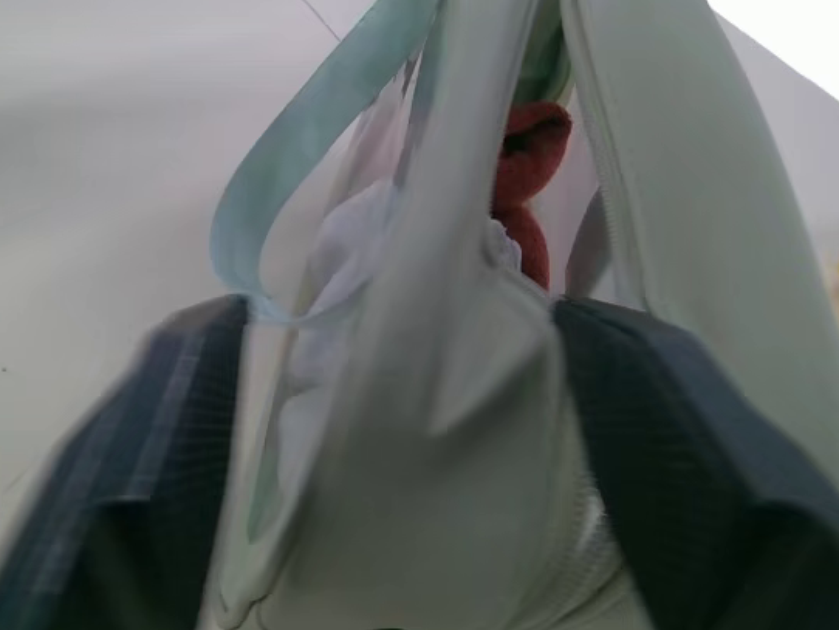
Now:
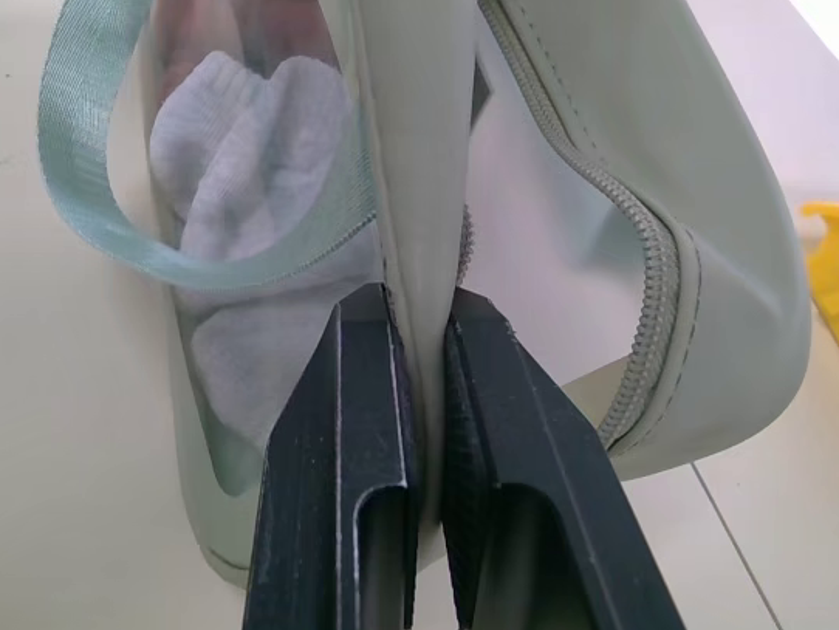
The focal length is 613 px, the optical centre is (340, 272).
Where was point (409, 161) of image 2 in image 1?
moved
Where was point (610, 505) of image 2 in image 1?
on the gripper
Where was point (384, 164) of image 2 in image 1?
moved
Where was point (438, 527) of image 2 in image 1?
on the gripper
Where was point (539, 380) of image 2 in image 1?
on the gripper
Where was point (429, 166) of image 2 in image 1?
moved
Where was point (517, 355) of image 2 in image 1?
on the gripper
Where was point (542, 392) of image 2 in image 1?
on the gripper
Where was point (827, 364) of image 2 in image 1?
out of view
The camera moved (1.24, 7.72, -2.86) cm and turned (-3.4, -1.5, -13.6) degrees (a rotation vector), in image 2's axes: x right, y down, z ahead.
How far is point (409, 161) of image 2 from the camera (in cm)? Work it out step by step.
Match in image 1: it moved, so can't triangulate
Estimated depth ~ 7.7 cm
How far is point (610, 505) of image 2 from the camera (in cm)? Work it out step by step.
Match in image 1: it moves with the camera, so can't triangulate
Estimated depth ~ 5.8 cm
